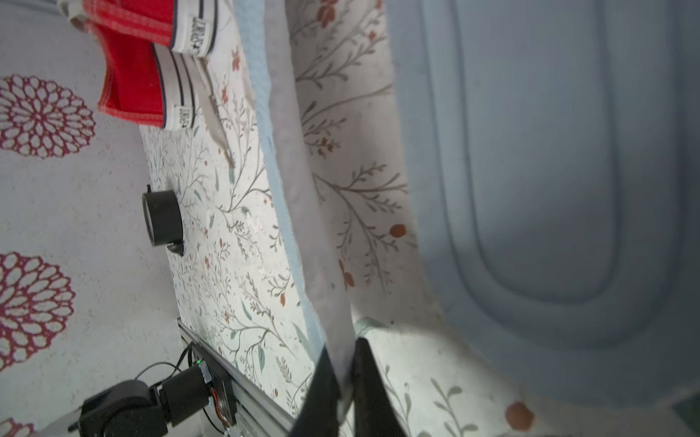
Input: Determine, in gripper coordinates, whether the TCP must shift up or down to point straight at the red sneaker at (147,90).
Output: Up
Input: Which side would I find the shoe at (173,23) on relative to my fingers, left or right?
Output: Left
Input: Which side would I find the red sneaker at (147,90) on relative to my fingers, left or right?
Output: Left
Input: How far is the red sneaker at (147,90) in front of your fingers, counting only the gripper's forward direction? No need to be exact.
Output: 8 in
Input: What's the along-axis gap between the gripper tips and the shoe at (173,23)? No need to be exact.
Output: 6 in
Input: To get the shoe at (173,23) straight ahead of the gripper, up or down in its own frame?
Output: Up
